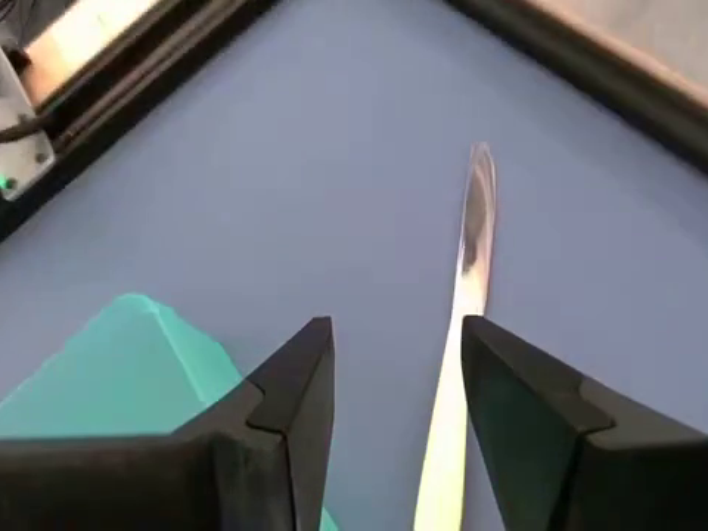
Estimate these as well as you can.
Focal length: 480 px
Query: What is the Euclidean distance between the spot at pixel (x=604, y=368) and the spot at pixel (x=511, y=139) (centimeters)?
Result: Roughly 13.6 cm.
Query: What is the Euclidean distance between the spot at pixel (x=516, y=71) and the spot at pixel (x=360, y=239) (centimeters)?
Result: Roughly 14.1 cm.
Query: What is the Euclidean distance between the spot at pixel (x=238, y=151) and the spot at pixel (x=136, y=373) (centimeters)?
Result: Roughly 17.4 cm.
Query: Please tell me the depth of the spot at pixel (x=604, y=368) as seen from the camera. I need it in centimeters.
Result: 22.6 cm from the camera.
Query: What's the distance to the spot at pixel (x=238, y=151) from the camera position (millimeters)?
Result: Depth: 343 mm.
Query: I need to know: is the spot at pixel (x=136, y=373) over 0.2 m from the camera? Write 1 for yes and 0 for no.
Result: 1
